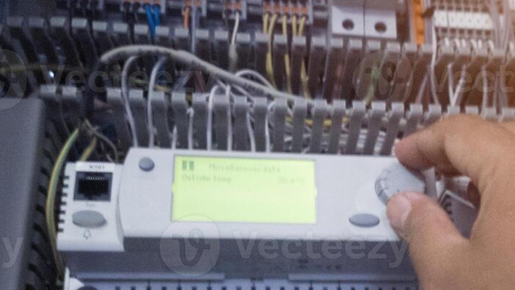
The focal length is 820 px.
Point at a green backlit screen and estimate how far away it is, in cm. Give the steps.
Location: (244, 190)
Endpoints: (173, 186), (314, 193)
Size in pixels = √((314 − 173)² + (193 − 186)²) = 141 px
Actual size ≈ 7.5 cm
Depth = focal length × actual size / size in pixels = 820 × 7.5 / 141 = 43.6 cm
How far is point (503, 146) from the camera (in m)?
0.395
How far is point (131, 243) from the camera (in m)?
0.425
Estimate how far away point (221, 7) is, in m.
0.542
